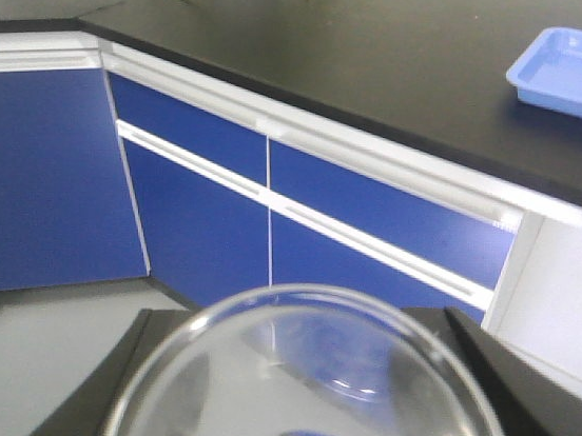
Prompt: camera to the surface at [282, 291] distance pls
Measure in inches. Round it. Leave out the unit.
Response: 4

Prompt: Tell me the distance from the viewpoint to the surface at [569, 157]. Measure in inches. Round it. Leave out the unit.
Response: 23

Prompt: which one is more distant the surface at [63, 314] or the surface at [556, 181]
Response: surface at [63, 314]

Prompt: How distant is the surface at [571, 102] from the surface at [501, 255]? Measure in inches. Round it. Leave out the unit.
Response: 8

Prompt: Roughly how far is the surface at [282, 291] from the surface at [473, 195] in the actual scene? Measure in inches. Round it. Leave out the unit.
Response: 23

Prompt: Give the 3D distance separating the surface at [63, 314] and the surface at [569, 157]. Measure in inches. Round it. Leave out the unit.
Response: 48

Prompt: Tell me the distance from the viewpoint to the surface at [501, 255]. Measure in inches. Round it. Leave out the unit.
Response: 26

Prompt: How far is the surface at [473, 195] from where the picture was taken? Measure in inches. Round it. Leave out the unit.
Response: 25

